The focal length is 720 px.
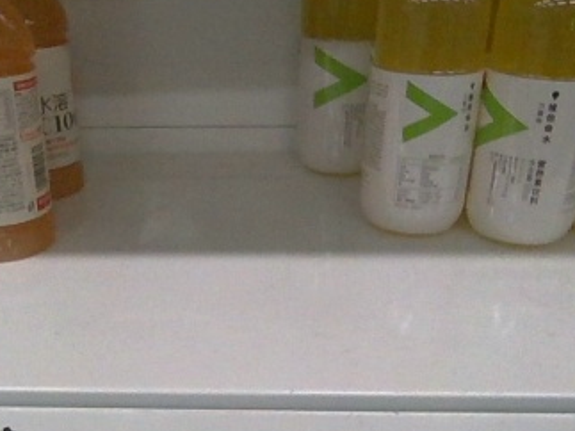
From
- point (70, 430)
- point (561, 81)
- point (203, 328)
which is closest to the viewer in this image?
point (70, 430)

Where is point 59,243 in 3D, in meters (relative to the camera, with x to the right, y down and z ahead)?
(-0.140, 0.017, 0.433)

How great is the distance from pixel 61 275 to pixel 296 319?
0.137 m

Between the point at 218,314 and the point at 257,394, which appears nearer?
the point at 257,394

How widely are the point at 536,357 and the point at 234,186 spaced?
26.6 cm

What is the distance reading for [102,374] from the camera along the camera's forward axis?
0.307 meters

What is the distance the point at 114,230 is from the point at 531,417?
0.896 ft

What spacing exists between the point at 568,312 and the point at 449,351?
0.264 ft

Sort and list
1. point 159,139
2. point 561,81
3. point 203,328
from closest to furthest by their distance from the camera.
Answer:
point 203,328 → point 561,81 → point 159,139

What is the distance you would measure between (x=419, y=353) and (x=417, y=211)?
0.126 metres

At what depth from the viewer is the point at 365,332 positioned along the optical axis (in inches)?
13.73

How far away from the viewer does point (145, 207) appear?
1.612 feet

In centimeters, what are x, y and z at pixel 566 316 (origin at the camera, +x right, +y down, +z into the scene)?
(14.3, 5.2, 37.1)

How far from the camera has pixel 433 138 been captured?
42.2cm

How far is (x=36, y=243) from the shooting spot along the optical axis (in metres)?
0.414

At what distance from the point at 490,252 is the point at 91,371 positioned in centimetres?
25.0

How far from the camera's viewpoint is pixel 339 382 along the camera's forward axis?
30.9 cm

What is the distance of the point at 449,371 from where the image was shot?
1.052ft

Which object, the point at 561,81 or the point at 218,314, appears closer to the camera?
the point at 218,314

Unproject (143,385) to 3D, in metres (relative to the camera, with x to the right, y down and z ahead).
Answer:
(-0.063, 0.074, 0.301)

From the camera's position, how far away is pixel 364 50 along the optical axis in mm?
513

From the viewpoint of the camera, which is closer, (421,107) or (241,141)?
(421,107)

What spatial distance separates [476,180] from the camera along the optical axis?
0.442 meters
